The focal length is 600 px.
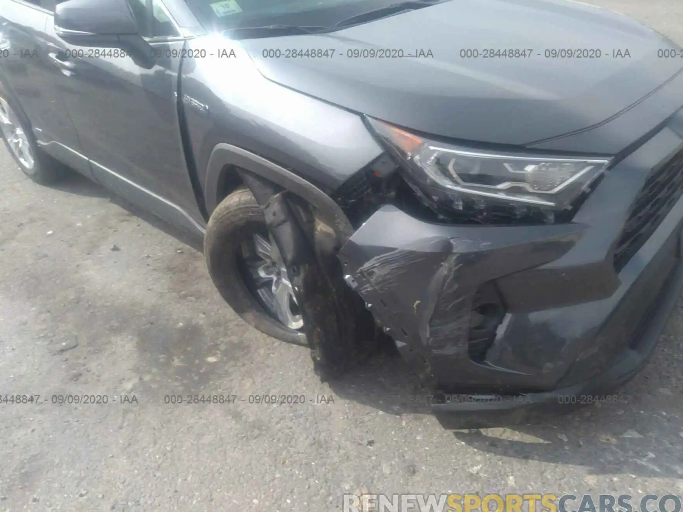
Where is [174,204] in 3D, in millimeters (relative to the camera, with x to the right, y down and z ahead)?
(-843, -260, 3071)

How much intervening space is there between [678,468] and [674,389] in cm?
40

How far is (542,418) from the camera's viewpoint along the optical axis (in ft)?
6.83

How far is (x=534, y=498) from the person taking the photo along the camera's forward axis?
6.78 ft

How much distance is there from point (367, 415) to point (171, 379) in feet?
3.08

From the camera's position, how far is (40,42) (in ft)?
11.3

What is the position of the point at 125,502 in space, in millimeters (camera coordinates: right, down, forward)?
(-793, 907, 2234)

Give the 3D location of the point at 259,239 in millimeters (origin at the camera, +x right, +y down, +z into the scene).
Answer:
(-367, -72, 2701)

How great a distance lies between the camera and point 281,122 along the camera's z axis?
2121 mm

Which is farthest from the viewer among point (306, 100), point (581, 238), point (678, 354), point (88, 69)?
point (88, 69)

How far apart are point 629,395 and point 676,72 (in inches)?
50.7

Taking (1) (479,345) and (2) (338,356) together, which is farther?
(2) (338,356)

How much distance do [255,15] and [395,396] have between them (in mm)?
1724

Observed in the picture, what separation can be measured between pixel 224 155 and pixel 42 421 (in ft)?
4.62

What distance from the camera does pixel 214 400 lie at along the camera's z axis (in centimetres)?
263

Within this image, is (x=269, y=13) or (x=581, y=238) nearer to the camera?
(x=581, y=238)

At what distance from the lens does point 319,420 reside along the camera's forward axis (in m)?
2.47

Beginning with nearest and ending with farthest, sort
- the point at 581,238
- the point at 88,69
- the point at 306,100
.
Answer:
the point at 581,238, the point at 306,100, the point at 88,69

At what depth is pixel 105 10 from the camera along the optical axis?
2509mm

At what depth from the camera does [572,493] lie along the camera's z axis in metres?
2.06

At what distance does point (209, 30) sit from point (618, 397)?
220 centimetres

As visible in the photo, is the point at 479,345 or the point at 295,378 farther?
the point at 295,378

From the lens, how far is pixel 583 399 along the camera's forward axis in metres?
2.00
